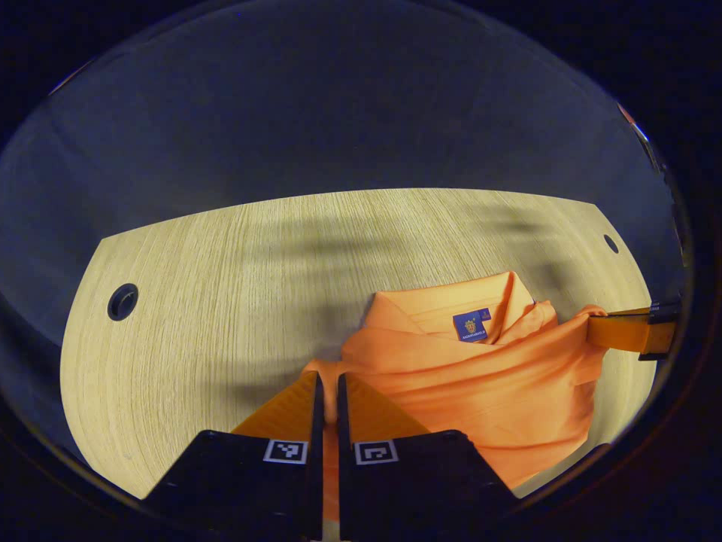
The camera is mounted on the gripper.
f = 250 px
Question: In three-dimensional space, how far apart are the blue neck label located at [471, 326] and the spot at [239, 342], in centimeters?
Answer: approximately 21.2 cm

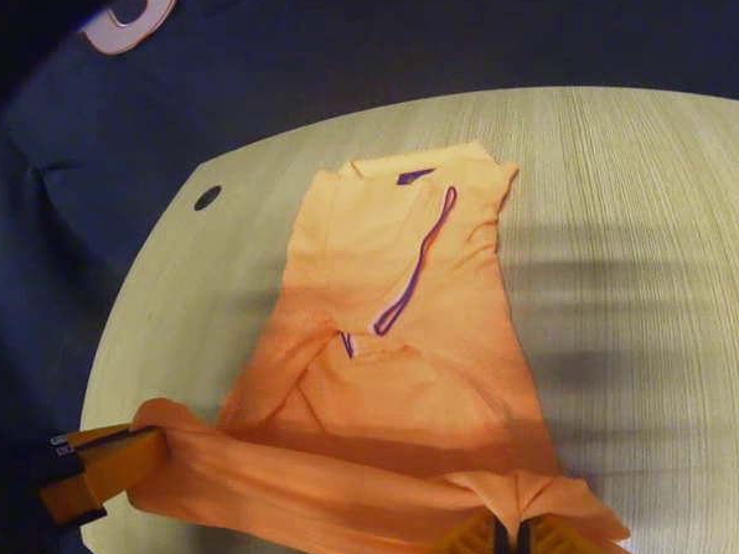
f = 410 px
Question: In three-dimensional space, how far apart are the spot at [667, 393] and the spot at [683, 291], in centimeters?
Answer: approximately 8.9 cm

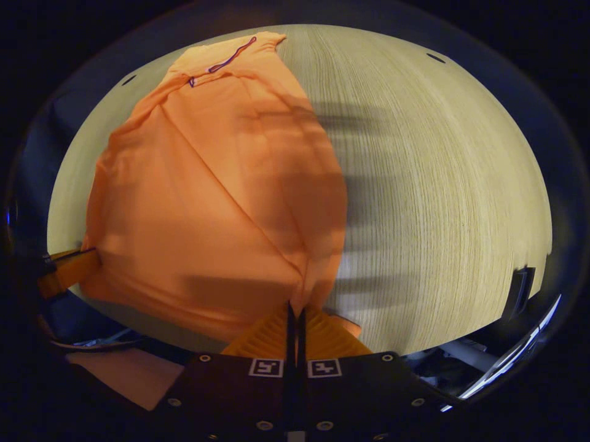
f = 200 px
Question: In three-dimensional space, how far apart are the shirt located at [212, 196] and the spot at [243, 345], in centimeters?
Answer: approximately 12.9 cm

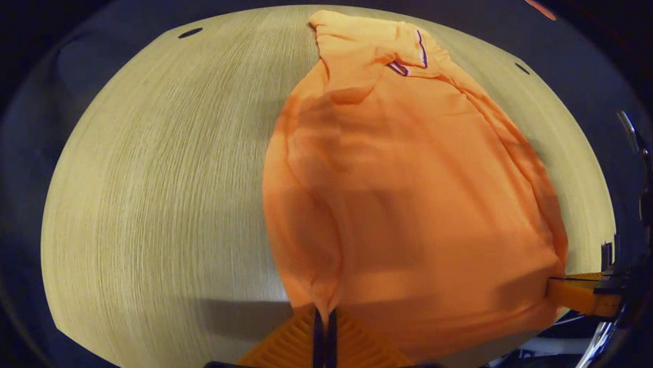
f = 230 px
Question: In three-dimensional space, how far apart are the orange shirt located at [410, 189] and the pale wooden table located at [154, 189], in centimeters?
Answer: approximately 22.3 cm

